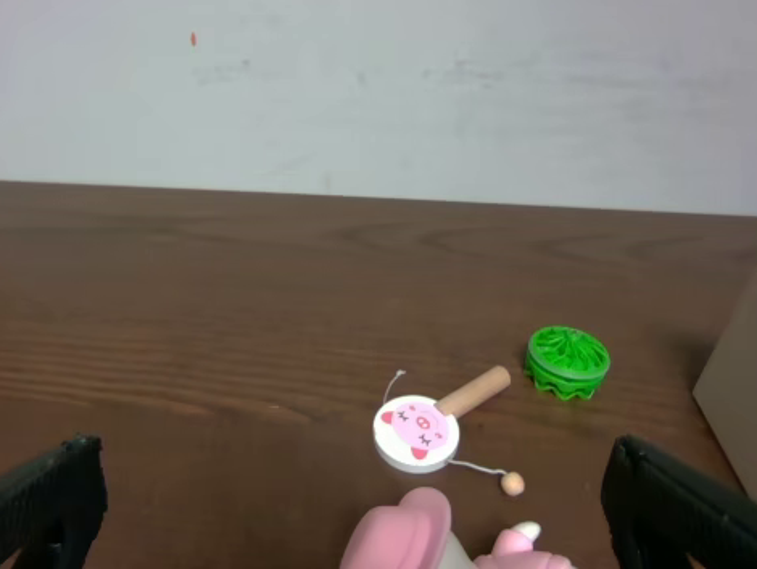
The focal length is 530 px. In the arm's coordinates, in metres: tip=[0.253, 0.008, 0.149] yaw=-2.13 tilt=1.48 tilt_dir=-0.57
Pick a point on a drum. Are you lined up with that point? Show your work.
Drum: pixel (416, 436)
Going straight down, the gripper lands: below the image
Error right in the image ≈ 0.045 m
Error up in the image ≈ 0.144 m
Image right, in the arm's axes = (cos(yaw), sin(yaw)) = (cos(-2.13), sin(-2.13)) = (-0.531, -0.848)
Image up, in the arm's axes = (-sin(yaw), cos(yaw)) = (0.848, -0.531)
Move = error right · image right + error up · image up = 0.045 · (-0.531, -0.848) + 0.144 · (0.848, -0.531) = (0.098, -0.115) m
Target = tip + move = (0.253, 0.008) + (0.098, -0.115) = (0.351, -0.107) m
Length of the move = √(0.098² + (-0.115)²) = 0.151 m
Lined up (within 0.02 m)? 0.151 ≥ 0.02, so no
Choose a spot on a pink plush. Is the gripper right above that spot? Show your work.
Pink plush: pixel (416, 534)
Going straight down, the gripper lands: below the image
Error right in the image ≈ 0.031 m
Error up in the image ≈ 0.057 m
Image right, in the arm's axes = (cos(yaw), sin(yaw)) = (cos(-2.13), sin(-2.13)) = (-0.531, -0.848)
Image up, in the arm's axes = (-sin(yaw), cos(yaw)) = (0.848, -0.531)
Move = error right · image right + error up · image up = 0.031 · (-0.531, -0.848) + 0.057 · (0.848, -0.531) = (0.032, -0.057) m
Target = tip + move = (0.253, 0.008) + (0.032, -0.057) = (0.285, -0.049) m
Length of the move = √(0.032² + (-0.057)²) = 0.065 m
Lined up (within 0.02 m)? 0.065 ≥ 0.02, so no
